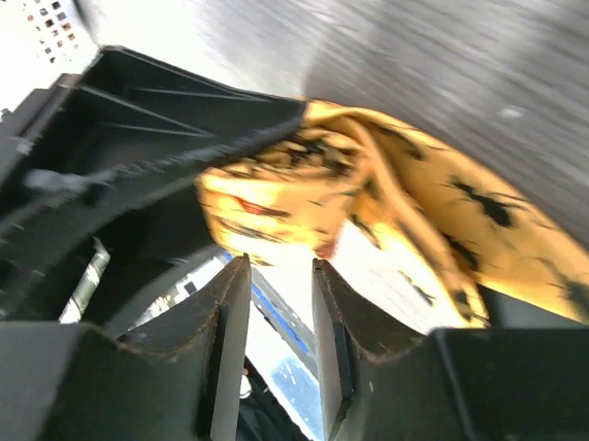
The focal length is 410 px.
<question>Which sits closer to the camera, the surface at (381, 184) or the surface at (482, 59), in this frame?</question>
<answer>Of the surface at (381, 184) and the surface at (482, 59), the lower depth value goes to the surface at (482, 59).</answer>
<question>Which of the surface at (439, 304) and the surface at (288, 405) is the camera farther from?</question>
<answer>Comparing the surface at (439, 304) with the surface at (288, 405), the object at greater depth is the surface at (288, 405).</answer>
<question>Is the surface at (4, 285) farther from the camera than the surface at (94, 103)?</question>
<answer>no</answer>
<question>Please give distance of the surface at (381, 184) from the surface at (94, 103).</question>
<answer>The segment joining the surface at (381, 184) and the surface at (94, 103) has a length of 10.6 centimeters.</answer>
<question>what is distance of the surface at (359, 180) to the camera</question>
<answer>In this image, the depth of the surface at (359, 180) is roughly 13.7 centimeters.</answer>
